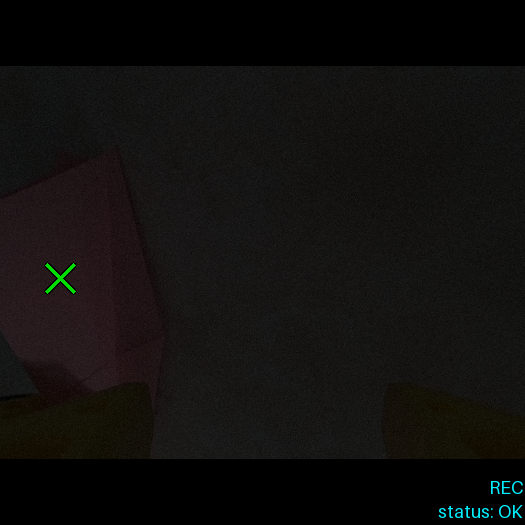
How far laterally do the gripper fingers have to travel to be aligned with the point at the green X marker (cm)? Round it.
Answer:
10 cm left
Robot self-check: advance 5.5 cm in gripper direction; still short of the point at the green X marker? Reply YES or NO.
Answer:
YES
